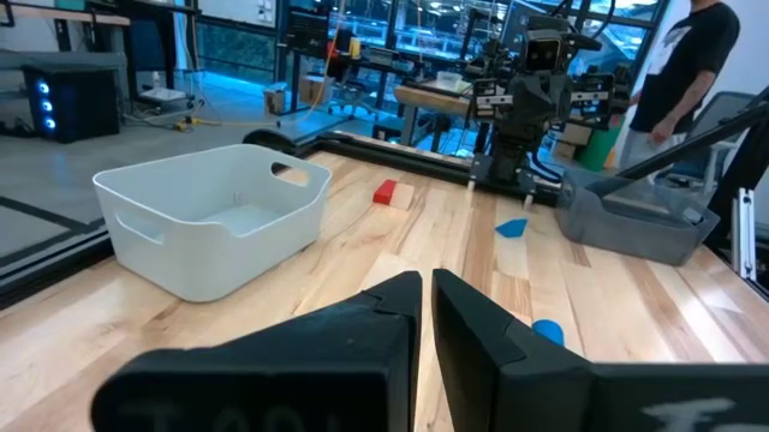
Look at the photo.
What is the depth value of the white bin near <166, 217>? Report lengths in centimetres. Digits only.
29.1

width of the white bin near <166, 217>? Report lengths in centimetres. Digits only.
19.8

